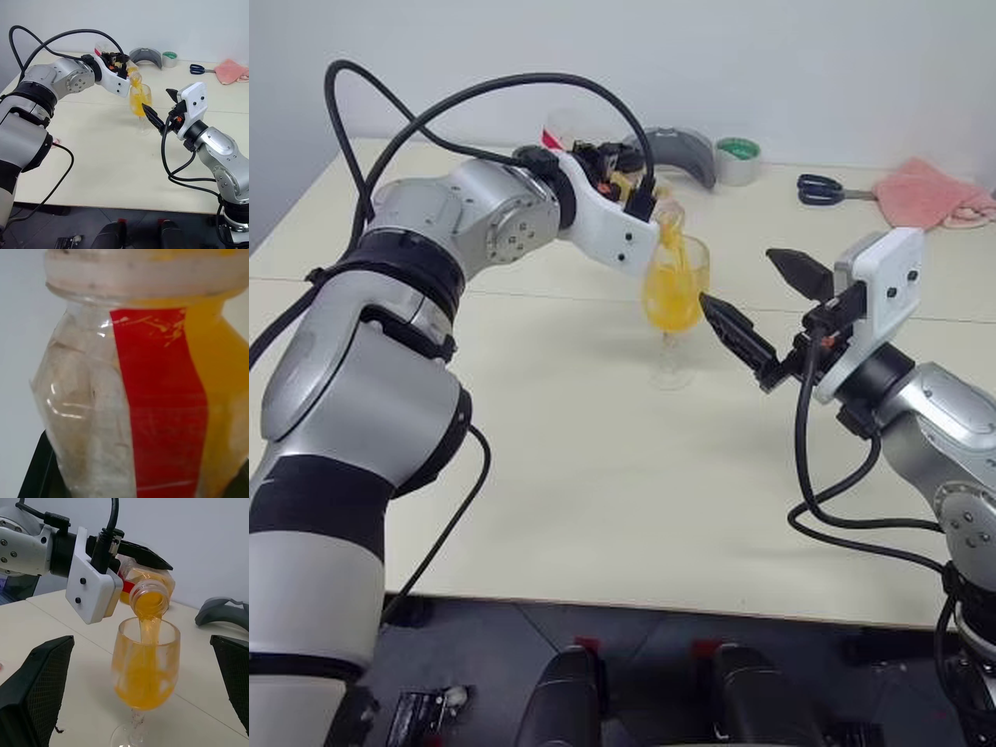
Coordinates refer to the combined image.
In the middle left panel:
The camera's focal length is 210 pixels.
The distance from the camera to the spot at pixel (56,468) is 6.6 cm.
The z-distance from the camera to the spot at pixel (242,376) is 20.9 cm.
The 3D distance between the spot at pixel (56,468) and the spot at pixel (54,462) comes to 0.3 cm.
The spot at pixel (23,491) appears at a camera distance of 6.9 cm.
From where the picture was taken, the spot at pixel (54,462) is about 6.5 cm away.
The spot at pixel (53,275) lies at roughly 22.6 cm from the camera.
